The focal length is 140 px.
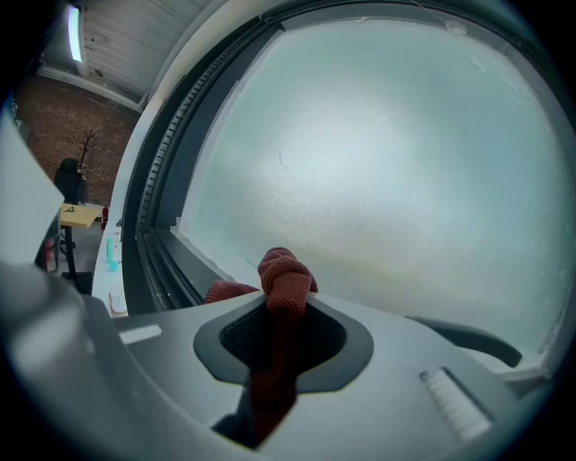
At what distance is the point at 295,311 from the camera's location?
2.88 inches

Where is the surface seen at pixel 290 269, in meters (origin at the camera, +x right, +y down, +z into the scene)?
(0.002, 0.030, 0.094)

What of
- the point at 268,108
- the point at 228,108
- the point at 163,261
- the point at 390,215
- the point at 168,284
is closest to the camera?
the point at 390,215

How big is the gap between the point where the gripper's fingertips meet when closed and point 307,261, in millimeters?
36

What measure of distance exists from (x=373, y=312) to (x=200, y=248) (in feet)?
0.792

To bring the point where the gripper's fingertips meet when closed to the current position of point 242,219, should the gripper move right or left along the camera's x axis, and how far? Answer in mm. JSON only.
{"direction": "left", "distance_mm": 49}

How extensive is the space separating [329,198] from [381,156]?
63 millimetres

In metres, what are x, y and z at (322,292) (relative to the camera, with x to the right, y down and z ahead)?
(0.030, 0.058, 0.111)

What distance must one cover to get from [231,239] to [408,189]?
7.71 inches

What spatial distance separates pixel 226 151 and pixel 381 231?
245mm

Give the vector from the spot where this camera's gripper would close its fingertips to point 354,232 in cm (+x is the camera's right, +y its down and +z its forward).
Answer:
(6.2, -4.8, 0.0)

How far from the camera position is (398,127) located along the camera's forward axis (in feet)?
0.305

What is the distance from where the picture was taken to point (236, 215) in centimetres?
16.9

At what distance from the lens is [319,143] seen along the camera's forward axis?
12.8 cm

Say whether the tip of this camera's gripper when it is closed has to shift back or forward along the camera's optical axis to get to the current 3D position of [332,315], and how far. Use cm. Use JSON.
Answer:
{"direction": "back", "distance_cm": 4.1}

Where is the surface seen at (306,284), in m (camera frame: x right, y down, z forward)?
(0.013, 0.039, 0.089)

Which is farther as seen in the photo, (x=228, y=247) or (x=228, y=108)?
(x=228, y=108)

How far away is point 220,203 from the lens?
0.189 m

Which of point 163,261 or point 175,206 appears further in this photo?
point 175,206

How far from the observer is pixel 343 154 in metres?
0.116

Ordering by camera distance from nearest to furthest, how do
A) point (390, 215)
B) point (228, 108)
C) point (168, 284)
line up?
point (390, 215), point (168, 284), point (228, 108)

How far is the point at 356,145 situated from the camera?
0.111m

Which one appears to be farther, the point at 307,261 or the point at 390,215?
the point at 307,261

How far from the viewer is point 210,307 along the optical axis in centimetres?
6.5

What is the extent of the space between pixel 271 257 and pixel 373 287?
87 mm

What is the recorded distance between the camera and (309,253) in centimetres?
12.1

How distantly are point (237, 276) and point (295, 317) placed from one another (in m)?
0.107
